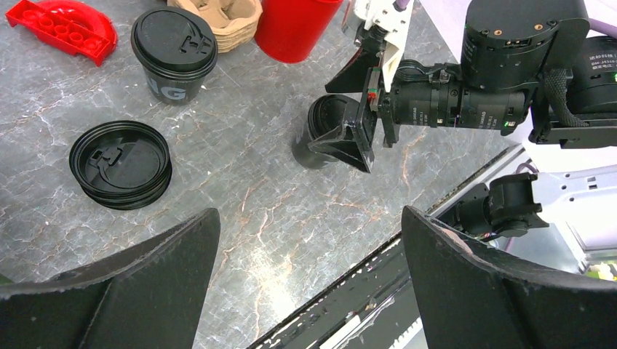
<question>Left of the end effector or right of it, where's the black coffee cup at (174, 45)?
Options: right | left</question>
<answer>left</answer>
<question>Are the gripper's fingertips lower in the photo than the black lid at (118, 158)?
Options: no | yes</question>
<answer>yes</answer>
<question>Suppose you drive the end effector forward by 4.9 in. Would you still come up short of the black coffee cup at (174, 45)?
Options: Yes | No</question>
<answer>Yes</answer>
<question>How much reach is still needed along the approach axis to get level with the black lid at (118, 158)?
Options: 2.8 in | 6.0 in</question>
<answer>6.0 in</answer>
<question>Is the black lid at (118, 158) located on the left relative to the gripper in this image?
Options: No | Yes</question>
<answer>Yes</answer>
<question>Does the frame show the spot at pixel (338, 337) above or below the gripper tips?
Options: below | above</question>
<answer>below</answer>
